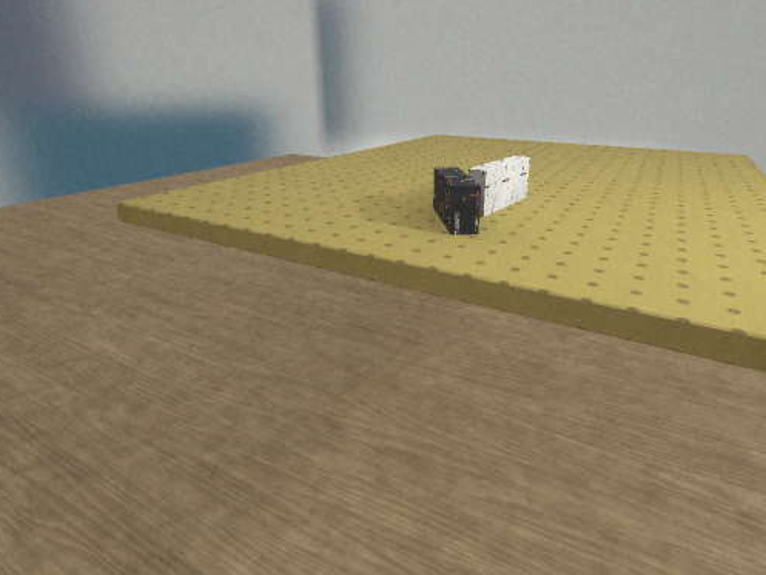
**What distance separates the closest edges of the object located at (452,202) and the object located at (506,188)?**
Around 0.7 centimetres.

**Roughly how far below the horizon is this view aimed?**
Around 25 degrees.

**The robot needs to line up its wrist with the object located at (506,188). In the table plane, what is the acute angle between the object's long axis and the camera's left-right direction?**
Around 50 degrees.

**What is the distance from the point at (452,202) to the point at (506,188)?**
Around 15.8 centimetres.

